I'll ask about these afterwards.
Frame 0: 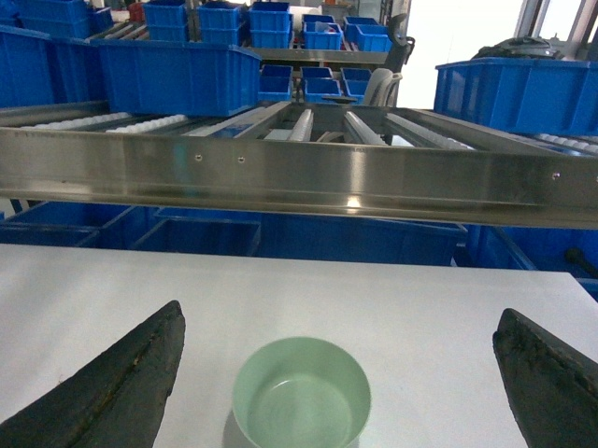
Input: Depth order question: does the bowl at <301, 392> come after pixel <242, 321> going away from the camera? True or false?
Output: false
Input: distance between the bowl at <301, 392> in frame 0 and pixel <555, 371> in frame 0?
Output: 12.8 inches
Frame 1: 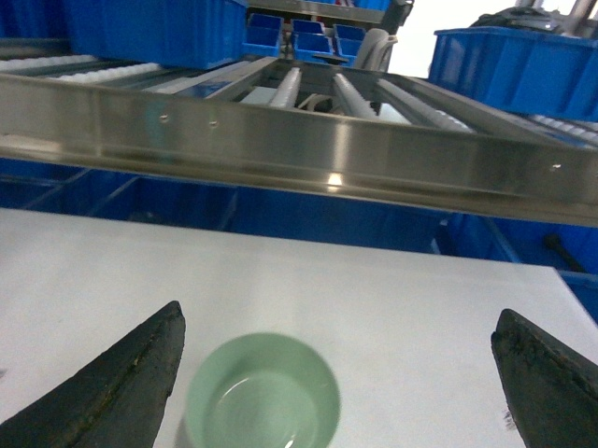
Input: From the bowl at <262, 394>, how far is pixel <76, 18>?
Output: 35.9 inches
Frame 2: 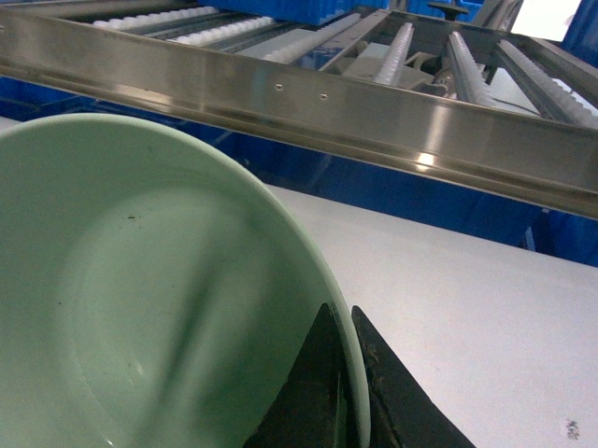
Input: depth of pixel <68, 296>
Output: 4.9 inches
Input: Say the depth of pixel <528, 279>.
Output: 19.2 inches
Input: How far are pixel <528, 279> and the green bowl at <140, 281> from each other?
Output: 19.8 inches
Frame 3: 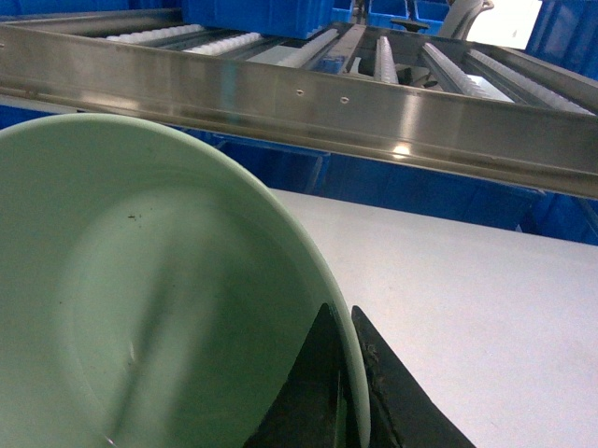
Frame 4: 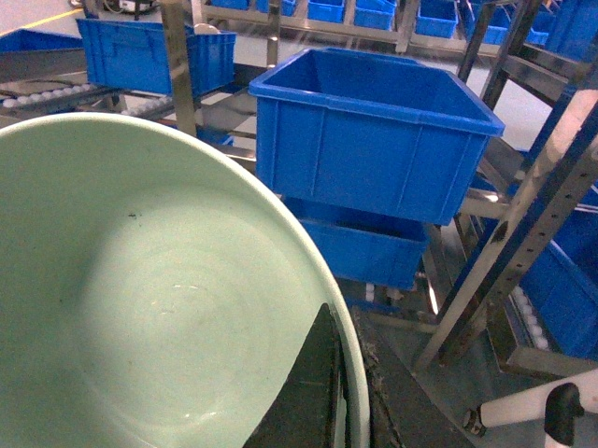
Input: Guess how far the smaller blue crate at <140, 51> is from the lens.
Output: 38.3 inches
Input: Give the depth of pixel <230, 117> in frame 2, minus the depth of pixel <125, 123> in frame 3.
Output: 17.2 inches
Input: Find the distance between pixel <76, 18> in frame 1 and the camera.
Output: 32.2 inches
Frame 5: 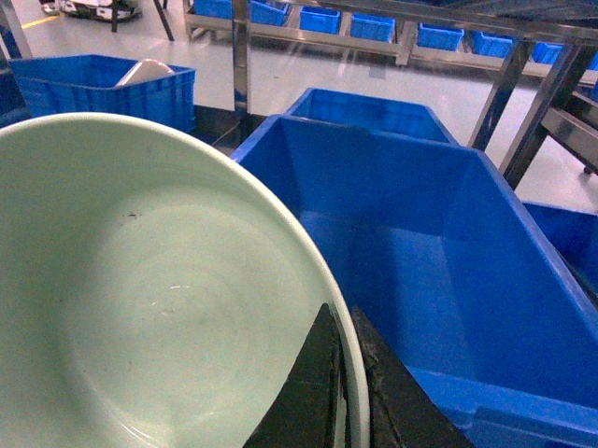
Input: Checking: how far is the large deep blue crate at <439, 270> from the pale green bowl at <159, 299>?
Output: 21.7 inches
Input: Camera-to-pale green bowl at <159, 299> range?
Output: 4.6 inches
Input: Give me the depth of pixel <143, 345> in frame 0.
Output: 3.1 inches
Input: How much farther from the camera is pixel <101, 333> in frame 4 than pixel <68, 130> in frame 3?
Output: 1.8 inches
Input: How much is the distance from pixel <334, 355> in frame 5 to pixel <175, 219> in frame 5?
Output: 2.5 inches
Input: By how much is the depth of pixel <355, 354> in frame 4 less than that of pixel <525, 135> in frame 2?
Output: 13.6 inches
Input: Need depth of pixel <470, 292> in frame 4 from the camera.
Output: 35.4 inches
